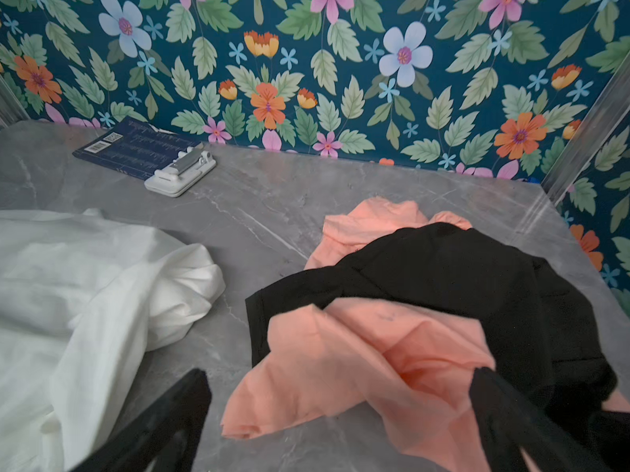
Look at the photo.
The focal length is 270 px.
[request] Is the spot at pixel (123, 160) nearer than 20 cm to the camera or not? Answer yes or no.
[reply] No.
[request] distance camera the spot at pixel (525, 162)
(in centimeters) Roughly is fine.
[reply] 50 cm.
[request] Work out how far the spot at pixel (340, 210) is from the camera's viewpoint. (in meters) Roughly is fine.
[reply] 0.44 m.
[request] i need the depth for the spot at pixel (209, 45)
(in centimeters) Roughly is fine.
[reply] 49 cm.
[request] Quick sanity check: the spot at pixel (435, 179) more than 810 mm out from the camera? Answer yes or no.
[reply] No.
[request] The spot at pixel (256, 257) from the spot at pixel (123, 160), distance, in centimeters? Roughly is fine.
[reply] 34 cm.
